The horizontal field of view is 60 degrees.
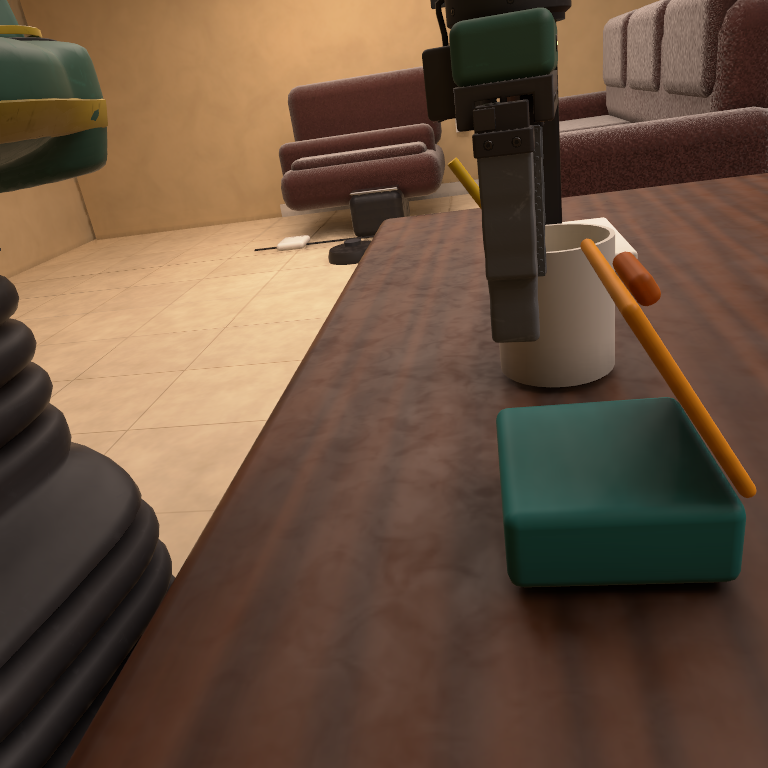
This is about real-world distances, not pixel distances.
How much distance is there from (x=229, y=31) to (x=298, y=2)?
0.67m

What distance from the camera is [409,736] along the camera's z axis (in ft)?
0.98

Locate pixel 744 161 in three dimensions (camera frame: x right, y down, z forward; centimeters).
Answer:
(132.0, -81.5, 242.0)

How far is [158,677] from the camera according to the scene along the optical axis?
0.35m

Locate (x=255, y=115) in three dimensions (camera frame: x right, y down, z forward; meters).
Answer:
(-1.186, -2.478, 6.101)

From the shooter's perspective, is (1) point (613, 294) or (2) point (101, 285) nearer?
(1) point (613, 294)

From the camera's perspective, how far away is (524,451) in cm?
39.8

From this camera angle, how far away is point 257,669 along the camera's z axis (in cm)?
34.5

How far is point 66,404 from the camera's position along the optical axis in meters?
2.80

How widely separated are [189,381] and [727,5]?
2.53 m

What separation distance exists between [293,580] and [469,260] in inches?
28.41

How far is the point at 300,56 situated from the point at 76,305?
10.109 feet

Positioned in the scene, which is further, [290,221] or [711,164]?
[290,221]

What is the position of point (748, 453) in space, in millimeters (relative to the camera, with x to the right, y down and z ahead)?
(252, 48, 458)

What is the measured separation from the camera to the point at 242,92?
6.03 meters

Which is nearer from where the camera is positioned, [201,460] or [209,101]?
[201,460]

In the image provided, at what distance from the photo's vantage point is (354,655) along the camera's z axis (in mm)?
344

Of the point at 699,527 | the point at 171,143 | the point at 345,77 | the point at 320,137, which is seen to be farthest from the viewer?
the point at 171,143

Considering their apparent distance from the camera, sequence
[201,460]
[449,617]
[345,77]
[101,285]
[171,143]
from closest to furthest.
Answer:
[449,617] → [201,460] → [101,285] → [345,77] → [171,143]

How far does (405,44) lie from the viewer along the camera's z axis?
18.720ft

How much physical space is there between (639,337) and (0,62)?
1.154 feet

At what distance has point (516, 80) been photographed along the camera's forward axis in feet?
1.01

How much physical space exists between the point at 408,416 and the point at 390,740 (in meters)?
0.31
